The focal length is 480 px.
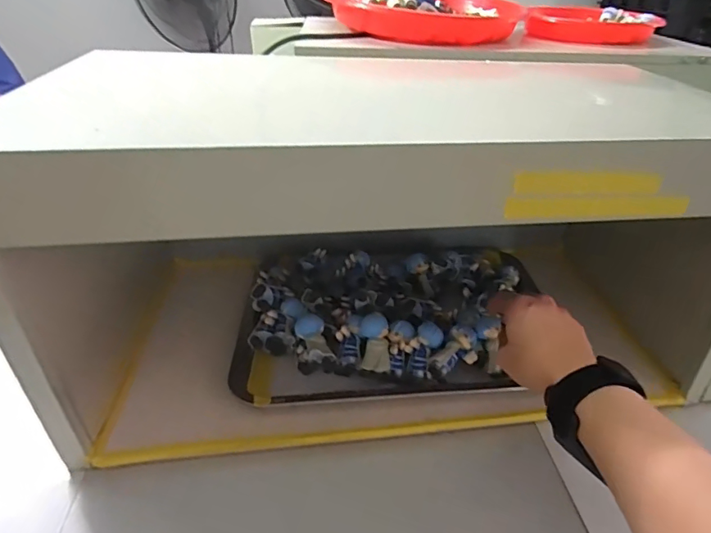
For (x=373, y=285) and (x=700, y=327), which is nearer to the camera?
(x=700, y=327)

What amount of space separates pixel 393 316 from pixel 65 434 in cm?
29.9

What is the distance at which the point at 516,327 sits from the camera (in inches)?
14.38

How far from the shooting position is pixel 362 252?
601 millimetres

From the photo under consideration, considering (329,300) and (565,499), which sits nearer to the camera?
(565,499)

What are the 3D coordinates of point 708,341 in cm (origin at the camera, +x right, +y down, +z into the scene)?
(33.2, 7.1, 41.7)

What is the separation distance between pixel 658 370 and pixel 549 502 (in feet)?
0.70

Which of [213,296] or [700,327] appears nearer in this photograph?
[700,327]

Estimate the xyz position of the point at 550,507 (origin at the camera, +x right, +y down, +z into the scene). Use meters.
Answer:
(0.159, 0.197, 0.374)

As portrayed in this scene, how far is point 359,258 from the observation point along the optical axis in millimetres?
594

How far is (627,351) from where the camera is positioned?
0.53 meters

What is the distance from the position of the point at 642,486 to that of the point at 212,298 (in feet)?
1.73

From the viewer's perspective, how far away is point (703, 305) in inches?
16.71

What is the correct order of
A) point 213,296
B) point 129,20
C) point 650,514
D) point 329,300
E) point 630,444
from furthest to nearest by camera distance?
point 129,20, point 213,296, point 329,300, point 630,444, point 650,514

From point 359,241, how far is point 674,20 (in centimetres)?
205.8

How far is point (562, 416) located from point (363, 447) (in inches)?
7.95

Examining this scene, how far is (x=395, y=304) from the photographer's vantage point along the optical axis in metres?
0.53

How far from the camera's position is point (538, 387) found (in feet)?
1.11

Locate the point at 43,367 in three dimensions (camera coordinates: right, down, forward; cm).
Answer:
(-22.6, 7.5, 38.3)

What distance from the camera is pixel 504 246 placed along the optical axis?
680mm

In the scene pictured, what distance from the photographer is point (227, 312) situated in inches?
25.45

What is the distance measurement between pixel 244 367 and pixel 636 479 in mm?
358

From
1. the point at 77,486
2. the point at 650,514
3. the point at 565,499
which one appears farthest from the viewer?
the point at 77,486
